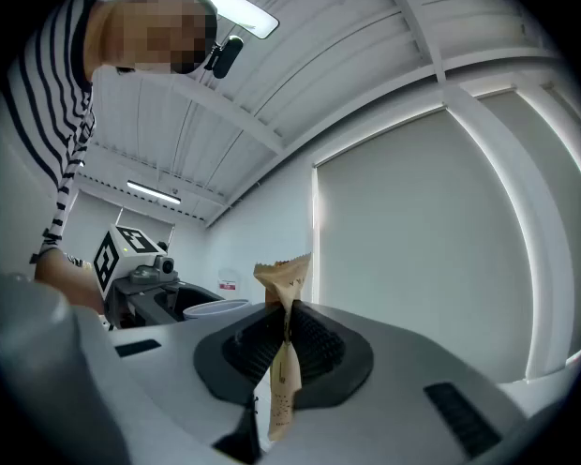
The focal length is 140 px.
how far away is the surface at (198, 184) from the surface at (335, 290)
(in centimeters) 294.3 cm or so.
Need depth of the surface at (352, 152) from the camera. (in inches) I'd estimate 50.7 in.
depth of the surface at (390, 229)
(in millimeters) The camera is 900 mm from the surface at (390, 229).
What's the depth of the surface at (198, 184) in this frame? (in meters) 2.424 m or so.
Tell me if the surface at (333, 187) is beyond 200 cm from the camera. No
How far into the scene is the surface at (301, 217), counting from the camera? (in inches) Its depth is about 52.9 in.
